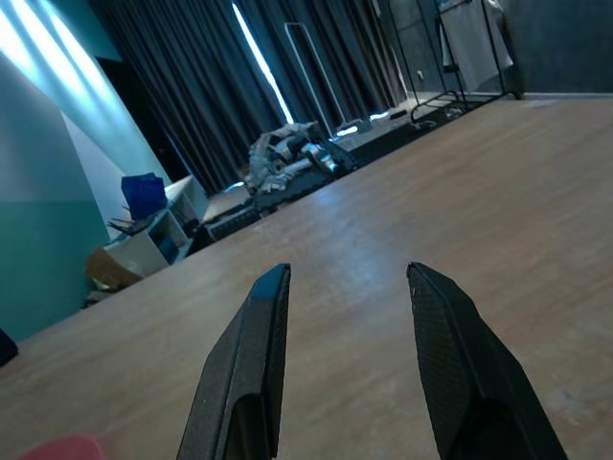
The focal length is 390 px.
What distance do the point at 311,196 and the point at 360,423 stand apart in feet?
1.590

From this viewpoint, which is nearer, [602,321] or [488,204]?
[602,321]

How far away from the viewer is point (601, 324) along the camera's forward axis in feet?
0.728

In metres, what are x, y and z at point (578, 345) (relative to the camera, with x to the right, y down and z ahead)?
(0.153, 0.065, 0.217)

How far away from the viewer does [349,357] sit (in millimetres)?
292

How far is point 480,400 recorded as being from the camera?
6.6 cm

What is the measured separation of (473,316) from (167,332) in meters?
0.459

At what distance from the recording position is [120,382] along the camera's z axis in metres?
0.416

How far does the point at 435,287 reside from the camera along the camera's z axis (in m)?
0.089

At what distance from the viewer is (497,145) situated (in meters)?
0.517

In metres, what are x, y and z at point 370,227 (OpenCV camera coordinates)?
(0.077, -0.002, 0.474)

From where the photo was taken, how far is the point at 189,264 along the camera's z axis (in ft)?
2.185

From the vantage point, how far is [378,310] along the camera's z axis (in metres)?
0.325

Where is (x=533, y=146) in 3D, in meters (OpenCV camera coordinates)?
(0.274, -0.101, 0.465)

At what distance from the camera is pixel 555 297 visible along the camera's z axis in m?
0.254

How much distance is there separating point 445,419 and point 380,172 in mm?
580

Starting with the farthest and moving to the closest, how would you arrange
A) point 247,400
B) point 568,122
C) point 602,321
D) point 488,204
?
point 568,122 → point 488,204 → point 602,321 → point 247,400

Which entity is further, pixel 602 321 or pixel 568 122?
pixel 568 122

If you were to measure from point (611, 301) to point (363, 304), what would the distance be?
0.577 feet

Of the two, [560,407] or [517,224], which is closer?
[560,407]

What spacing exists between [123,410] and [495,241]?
380 millimetres

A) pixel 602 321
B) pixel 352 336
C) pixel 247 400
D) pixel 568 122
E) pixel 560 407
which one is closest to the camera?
pixel 247 400

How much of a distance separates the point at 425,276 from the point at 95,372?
1.627ft
